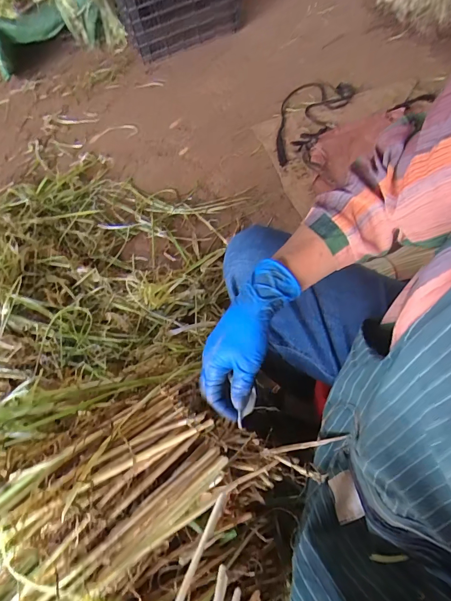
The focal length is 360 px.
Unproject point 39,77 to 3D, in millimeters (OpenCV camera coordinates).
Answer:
(-857, -1024, 1672)

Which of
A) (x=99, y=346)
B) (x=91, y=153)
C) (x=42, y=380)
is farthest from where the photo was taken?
(x=91, y=153)

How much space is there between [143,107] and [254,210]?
73.9cm

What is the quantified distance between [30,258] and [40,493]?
80.7 cm

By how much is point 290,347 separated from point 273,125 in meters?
1.031

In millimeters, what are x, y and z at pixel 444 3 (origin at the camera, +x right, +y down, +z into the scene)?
(749, -1019, 1247)

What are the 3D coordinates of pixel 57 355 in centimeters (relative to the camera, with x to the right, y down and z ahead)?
(-41.6, 13.6, 90.4)

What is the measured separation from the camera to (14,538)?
350 mm

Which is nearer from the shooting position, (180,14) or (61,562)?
(61,562)

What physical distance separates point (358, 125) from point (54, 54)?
4.684 ft

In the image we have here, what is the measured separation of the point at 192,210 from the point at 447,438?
979mm

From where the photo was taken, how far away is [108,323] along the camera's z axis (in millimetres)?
944

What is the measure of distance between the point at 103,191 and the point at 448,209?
1152 millimetres

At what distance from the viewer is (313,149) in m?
1.159

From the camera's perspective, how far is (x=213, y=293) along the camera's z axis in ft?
3.122

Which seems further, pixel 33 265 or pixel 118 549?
pixel 33 265

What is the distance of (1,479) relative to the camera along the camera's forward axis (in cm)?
39.7

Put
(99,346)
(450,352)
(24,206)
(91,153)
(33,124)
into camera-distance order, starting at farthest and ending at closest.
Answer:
(33,124) → (91,153) → (24,206) → (99,346) → (450,352)

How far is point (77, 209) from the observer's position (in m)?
1.196

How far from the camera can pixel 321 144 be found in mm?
1158

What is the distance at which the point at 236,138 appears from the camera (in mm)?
1296

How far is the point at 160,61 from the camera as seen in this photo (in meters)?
1.610
